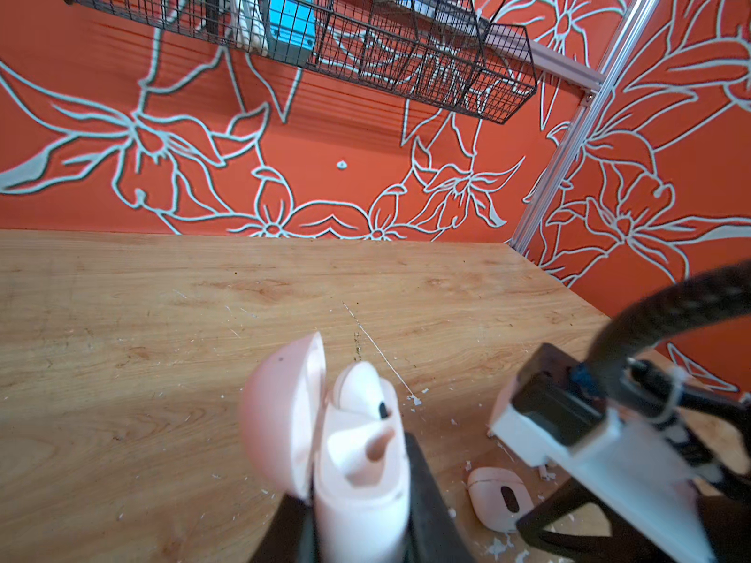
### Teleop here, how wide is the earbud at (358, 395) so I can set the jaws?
~13 millimetres.

